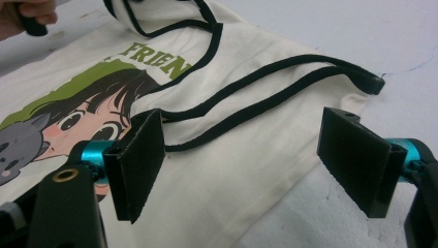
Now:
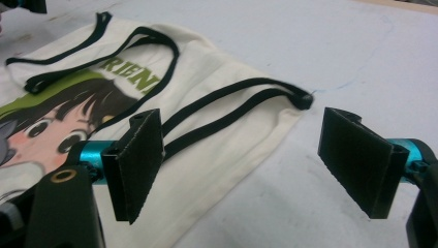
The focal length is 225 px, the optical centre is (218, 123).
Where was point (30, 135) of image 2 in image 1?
[63, 128]
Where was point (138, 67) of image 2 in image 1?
[171, 56]
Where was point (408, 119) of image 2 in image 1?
out of view
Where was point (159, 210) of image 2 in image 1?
[204, 212]
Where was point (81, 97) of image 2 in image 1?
[112, 89]
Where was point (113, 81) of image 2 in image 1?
[145, 70]
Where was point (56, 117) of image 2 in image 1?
[88, 109]
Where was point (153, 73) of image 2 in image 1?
[187, 62]
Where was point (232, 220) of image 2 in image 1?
[294, 228]
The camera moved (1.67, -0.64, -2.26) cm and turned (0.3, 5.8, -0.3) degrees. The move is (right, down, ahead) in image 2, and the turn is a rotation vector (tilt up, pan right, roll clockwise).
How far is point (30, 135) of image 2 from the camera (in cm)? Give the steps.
In image 1: (63, 128)
Lens distortion: small
Corrected for the turn = (63, 128) rotated by (-0.3, -5.8, 0.3) degrees = (27, 129)
Shift in y = 129 - 135 = -6 px, too small to triangulate
Estimated depth ~ 19.3 cm
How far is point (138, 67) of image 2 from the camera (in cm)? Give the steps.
In image 1: (171, 56)
Lens distortion: small
Corrected for the turn = (171, 56) rotated by (-0.3, -5.8, 0.3) degrees = (147, 55)
Shift in y = 55 - 67 = -12 px
Pixels from centre = 55 - 123 = -68 px
Depth = (focal length * move down - pixels from centre * move ahead) / shift = (225 * (-0.64) - (-68) * (-2.26)) / (-12) = (-144 - 153.68) / (-12) = -297.68 / (-12) = 24.8 cm
